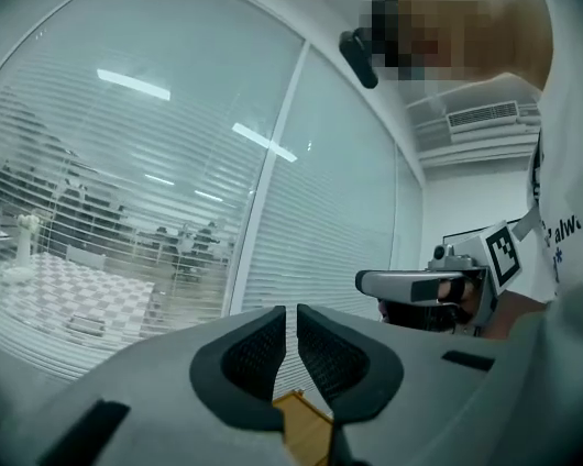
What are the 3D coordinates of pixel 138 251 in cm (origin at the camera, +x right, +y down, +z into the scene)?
(-37.4, 4.9, 31.6)

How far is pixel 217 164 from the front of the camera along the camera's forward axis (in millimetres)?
428

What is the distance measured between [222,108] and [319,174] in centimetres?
44.9

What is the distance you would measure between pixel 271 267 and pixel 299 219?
0.683ft

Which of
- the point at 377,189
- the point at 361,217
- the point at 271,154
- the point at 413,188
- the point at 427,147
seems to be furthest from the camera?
the point at 427,147

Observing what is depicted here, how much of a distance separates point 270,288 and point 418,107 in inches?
110.98

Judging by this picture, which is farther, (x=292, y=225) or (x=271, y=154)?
(x=292, y=225)

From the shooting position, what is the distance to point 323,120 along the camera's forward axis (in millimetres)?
699

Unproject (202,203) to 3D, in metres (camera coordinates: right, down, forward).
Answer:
(-0.241, -0.079, 0.414)

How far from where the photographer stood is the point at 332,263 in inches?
29.28

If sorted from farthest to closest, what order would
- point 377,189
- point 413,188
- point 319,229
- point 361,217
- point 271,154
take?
point 413,188
point 377,189
point 361,217
point 319,229
point 271,154

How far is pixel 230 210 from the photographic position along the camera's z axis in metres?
0.462

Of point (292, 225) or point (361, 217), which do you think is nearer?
point (292, 225)

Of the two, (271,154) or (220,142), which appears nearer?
(220,142)

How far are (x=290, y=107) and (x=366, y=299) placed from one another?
1.119 metres

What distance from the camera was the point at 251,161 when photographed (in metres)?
0.491

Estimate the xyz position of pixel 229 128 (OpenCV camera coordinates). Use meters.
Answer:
(-0.191, -0.326, 0.439)

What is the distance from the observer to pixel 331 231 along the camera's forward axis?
0.734 meters

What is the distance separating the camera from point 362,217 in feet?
2.937

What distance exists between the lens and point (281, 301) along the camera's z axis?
22.81 inches

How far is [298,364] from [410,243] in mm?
1580

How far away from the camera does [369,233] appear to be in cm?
94.5

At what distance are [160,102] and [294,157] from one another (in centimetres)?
47.9
